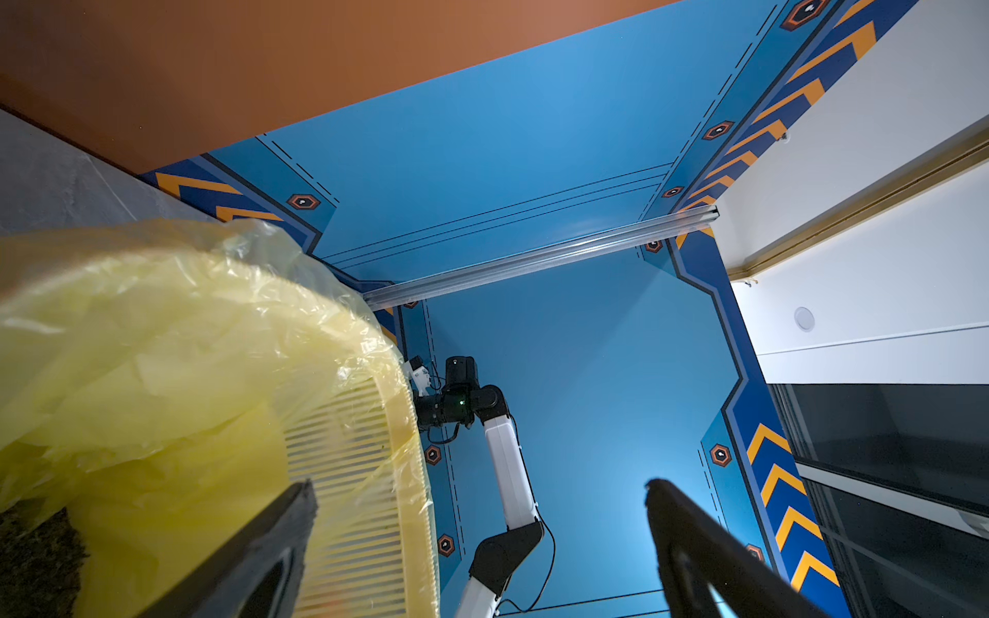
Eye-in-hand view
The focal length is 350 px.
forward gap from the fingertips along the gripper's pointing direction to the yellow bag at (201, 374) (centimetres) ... 6.6
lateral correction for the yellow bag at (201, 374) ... left
